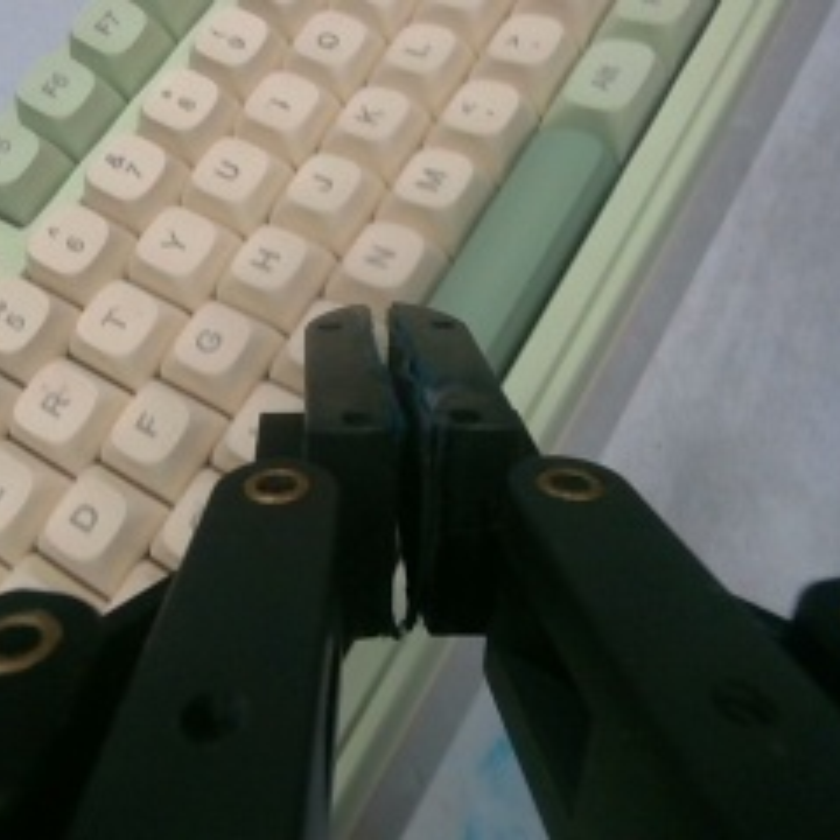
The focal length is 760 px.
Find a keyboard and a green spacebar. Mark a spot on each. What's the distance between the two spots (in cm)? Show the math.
Keyboard: pixel (253, 166), depth ≈ 15.1 cm
Green spacebar: pixel (526, 236), depth ≈ 13.7 cm
Difference across the image ≈ 5.4 cm
Depth difference = 15.1 − 13.7 = 1.4 cm
Straight-line distance = √(difference across the image² + depth difference²) = √(5.4² + 1.4²) = 5.6 cm
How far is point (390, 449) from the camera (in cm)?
8.3
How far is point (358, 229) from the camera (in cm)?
14.7
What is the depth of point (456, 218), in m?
0.141
